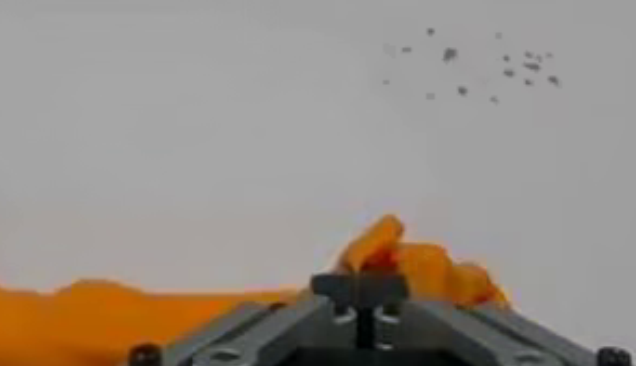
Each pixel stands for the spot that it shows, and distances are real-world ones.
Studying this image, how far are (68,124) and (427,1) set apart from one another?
0.911 feet

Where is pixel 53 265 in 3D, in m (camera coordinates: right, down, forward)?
(-0.121, 0.037, 0.331)

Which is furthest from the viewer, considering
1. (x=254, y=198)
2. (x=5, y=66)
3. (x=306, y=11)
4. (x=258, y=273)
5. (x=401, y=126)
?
(x=306, y=11)

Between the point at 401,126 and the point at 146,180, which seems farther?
the point at 401,126

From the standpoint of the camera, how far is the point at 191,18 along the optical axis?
1.657ft

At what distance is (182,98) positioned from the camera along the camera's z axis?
431 millimetres

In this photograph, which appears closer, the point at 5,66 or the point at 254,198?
the point at 254,198

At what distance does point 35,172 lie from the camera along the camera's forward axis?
37.9 cm

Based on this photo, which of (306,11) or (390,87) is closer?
(390,87)

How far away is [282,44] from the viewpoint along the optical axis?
0.48 meters

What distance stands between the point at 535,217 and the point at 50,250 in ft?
0.77

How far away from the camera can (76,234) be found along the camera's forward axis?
34.5 cm

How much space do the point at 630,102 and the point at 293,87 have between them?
20.9 centimetres

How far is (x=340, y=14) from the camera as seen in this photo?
20.30 inches

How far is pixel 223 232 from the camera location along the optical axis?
0.35 meters

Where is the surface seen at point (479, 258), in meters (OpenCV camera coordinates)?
(0.076, 0.035, 0.340)

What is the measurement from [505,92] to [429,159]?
0.287 feet

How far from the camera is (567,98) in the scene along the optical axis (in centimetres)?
44.0

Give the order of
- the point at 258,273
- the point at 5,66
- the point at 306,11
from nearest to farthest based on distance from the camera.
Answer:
the point at 258,273 → the point at 5,66 → the point at 306,11

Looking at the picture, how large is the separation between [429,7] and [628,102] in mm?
162

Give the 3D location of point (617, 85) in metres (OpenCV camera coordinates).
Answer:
(0.192, -0.063, 0.454)

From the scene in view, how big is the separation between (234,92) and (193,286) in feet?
0.50

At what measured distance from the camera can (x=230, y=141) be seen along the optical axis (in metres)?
0.40
